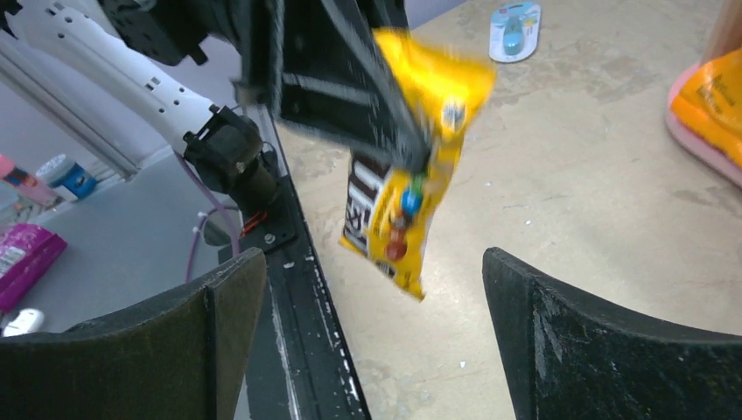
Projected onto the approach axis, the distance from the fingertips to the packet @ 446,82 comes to 0.049m.
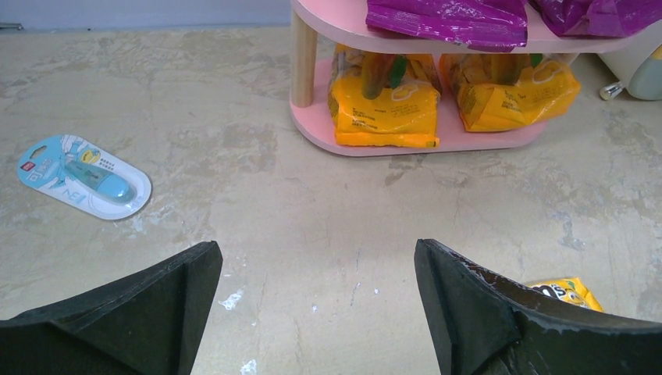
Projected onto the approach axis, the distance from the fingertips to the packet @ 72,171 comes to 0.196m.
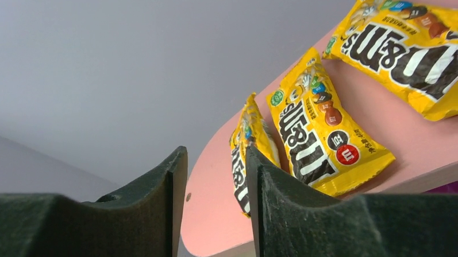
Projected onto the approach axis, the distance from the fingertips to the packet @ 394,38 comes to 0.049m.
